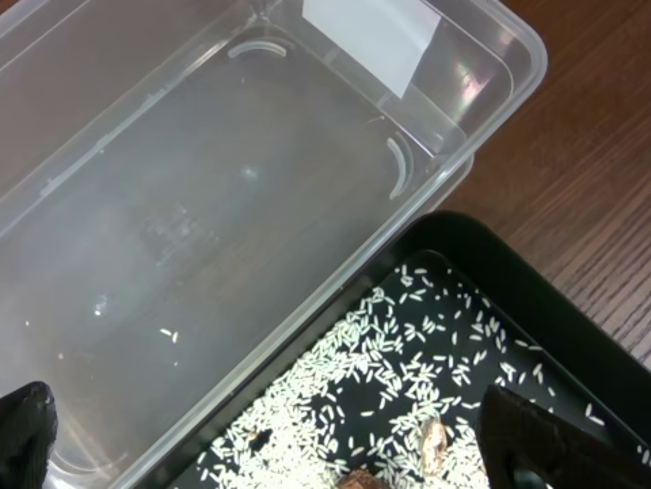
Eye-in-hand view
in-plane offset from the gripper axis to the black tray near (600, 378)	16.4 centimeters right, 7.8 centimeters down
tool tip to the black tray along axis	9.7 centimeters
